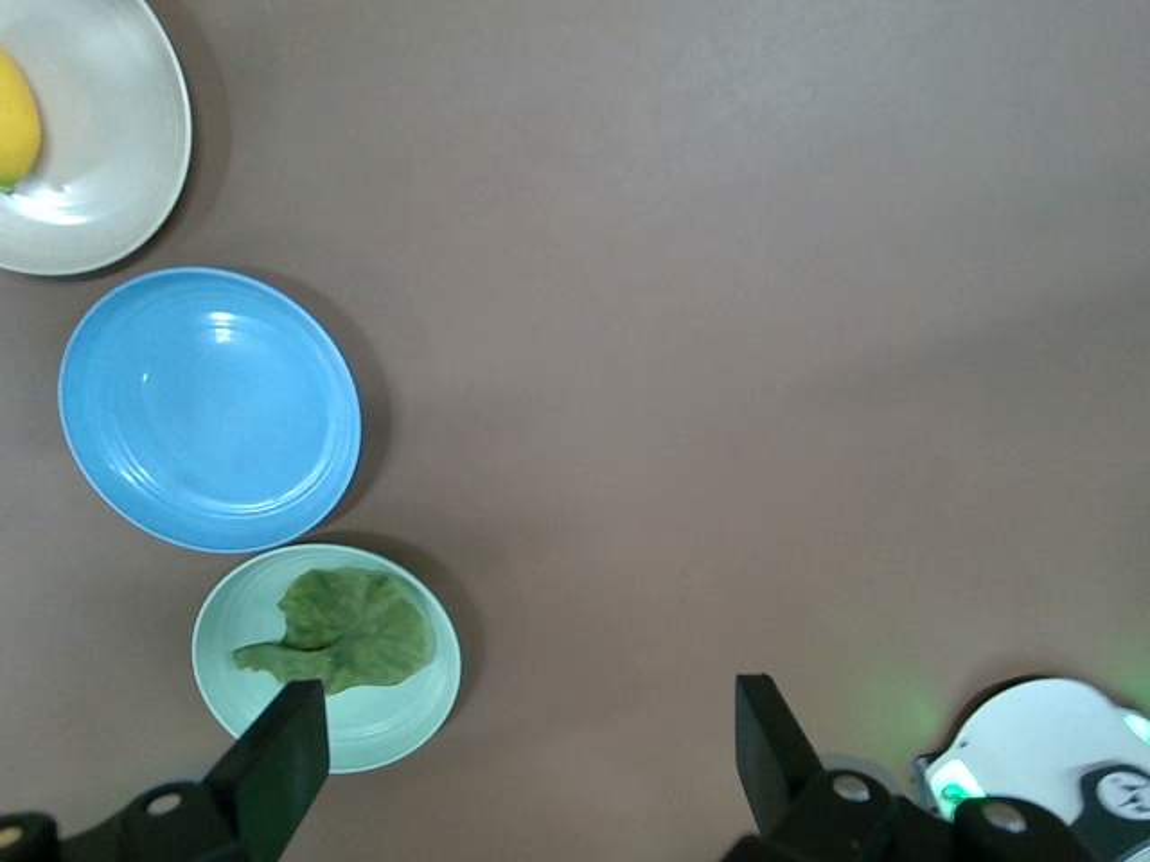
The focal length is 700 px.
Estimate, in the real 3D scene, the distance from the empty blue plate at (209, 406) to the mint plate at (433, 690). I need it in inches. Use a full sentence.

The estimated distance from the mint plate at (433, 690) to the empty blue plate at (209, 406) is 11 in.

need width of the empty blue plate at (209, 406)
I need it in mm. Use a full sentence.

The span of the empty blue plate at (209, 406) from edge to edge is 196 mm.

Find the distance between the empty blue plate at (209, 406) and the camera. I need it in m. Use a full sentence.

Looking through the camera, the empty blue plate at (209, 406) is about 0.48 m away.

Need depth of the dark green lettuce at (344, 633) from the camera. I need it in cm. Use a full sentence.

In camera coordinates, the dark green lettuce at (344, 633) has a depth of 53 cm.

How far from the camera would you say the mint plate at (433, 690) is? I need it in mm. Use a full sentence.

Measured from the camera, the mint plate at (433, 690) is 539 mm away.

